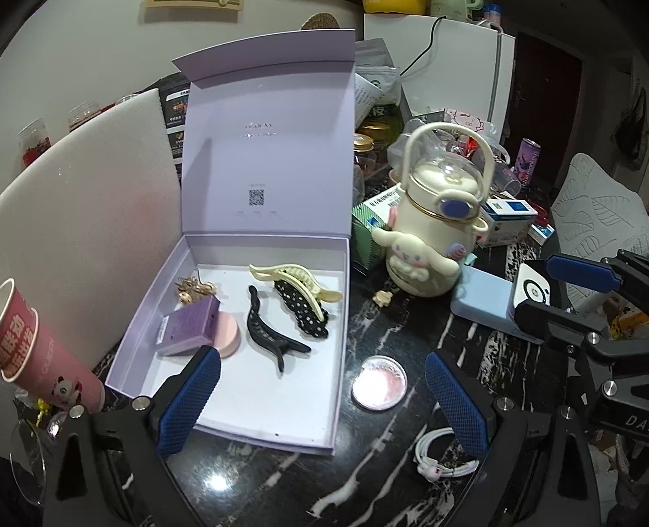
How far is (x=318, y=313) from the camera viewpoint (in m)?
0.254

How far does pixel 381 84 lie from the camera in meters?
0.393

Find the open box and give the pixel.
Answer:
[343, 285]

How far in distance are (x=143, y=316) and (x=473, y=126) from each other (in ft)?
2.872

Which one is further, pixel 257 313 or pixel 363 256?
pixel 363 256

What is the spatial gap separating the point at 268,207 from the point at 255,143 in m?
0.081

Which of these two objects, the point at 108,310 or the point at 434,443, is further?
the point at 108,310

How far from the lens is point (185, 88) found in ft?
0.879

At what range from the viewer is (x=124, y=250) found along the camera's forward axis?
0.237m

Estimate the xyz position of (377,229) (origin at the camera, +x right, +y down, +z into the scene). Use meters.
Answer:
(0.056, -0.036, 0.269)

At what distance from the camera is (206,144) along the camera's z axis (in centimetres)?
28.4

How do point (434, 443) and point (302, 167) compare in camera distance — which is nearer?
point (434, 443)

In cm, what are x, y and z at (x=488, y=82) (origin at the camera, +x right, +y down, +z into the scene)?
(50.7, -57.0, 53.5)

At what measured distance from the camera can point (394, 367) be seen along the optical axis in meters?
0.235

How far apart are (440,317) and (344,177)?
200mm

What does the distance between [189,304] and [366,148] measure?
0.357m

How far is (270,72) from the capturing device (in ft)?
0.841

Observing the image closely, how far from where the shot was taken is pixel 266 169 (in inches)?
11.27

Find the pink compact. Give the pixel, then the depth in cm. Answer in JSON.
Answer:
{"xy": [379, 382], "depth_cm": 22.5}
